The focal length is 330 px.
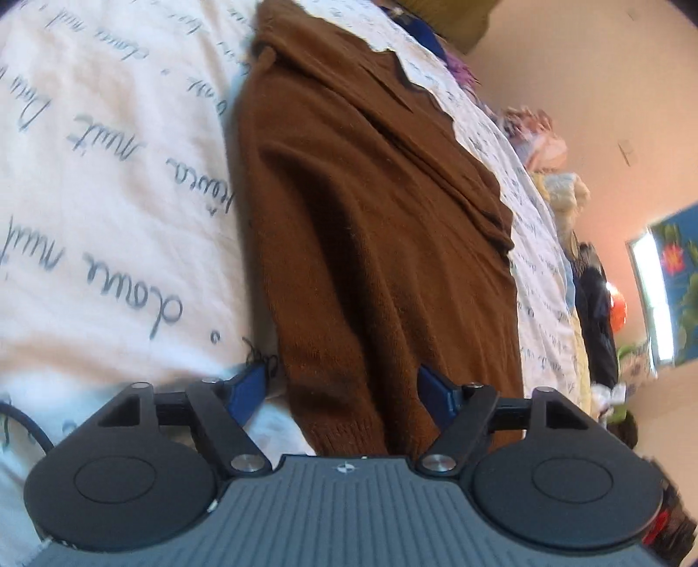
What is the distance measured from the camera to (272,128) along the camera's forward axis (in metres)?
0.18

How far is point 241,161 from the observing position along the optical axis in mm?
162

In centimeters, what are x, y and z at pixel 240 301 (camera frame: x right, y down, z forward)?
(-4.7, 0.4, 14.2)

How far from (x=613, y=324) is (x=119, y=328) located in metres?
1.77

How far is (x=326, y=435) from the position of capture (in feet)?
0.48

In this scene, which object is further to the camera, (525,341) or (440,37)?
(440,37)

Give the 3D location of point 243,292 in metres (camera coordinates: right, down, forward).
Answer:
(-0.046, 0.000, 0.144)

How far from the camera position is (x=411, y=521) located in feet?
0.14

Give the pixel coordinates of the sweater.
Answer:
[375,227]

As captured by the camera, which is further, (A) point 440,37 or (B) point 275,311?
(A) point 440,37

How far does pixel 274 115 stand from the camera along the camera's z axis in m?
0.19

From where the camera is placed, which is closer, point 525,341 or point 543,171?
point 525,341

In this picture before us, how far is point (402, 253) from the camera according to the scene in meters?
0.24

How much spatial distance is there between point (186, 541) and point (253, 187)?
6.08 inches

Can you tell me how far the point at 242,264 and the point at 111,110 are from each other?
112 mm

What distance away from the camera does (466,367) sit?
251 mm

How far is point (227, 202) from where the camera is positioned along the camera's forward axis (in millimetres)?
151

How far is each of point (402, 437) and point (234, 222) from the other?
0.484ft
